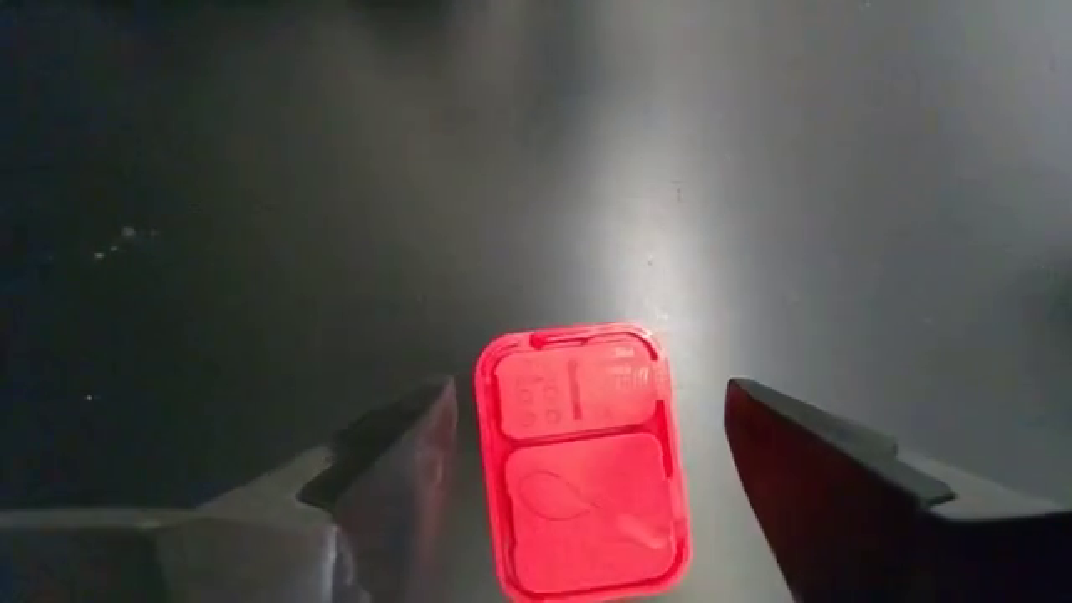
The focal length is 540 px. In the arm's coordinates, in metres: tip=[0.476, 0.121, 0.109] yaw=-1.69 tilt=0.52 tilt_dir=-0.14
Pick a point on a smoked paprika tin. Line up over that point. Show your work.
Smoked paprika tin: pixel (583, 456)
Where the gripper would land: (587, 397)
Error right in the image ≈ -0.001 m
Error up in the image ≈ -0.013 m
Image right, in the arm's axes = (cos(yaw), sin(yaw)) = (cos(-1.69), sin(-1.69)) = (-0.119, -0.993)
Image up, in the arm's axes = (-sin(yaw), cos(yaw)) = (0.993, -0.119)
Move = error right * image right + error up * image up = -0.001 * (-0.119, -0.993) + (-0.013) * (0.993, -0.119) = (-0.013, 0.003) m
Target = tip + move = (0.476, 0.121) + (-0.013, 0.003) = (0.463, 0.124) m
Length of the move = sqrt((-0.013)^2 + 0.003^2) = 0.013 m
Lined up to begin with (within 0.02 m)? 0.013 < 0.02, so yes
